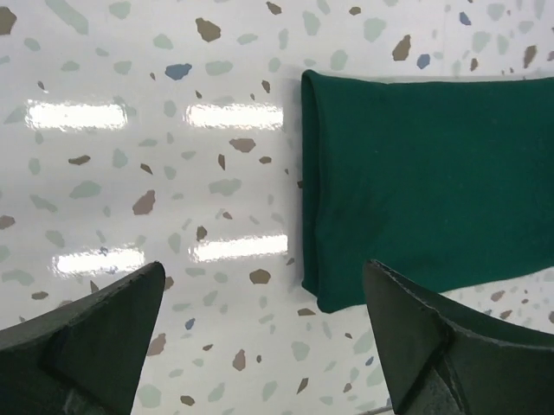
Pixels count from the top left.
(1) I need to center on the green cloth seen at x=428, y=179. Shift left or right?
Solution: Right
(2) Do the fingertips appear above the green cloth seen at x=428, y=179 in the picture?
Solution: No
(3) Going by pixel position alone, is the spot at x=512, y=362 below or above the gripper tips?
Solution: Below
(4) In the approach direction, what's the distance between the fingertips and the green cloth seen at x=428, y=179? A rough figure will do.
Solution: 16 cm
